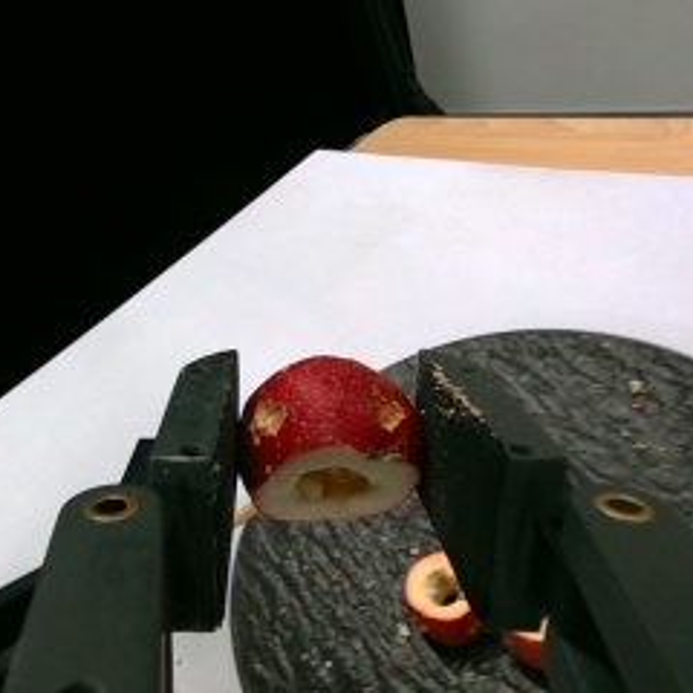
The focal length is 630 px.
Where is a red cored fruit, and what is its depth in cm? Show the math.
Pixel: (327, 417)
Endpoints: (330, 356), (330, 518)
Size in pixels = 518 - 356 = 162 px
Actual size ≈ 2.4 cm
Depth = focal length · actual size / size in pixels = 630 · 2.4 / 162 = 9.3 cm
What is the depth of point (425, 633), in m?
0.220
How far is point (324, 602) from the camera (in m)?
0.245
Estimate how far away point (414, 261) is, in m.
0.410
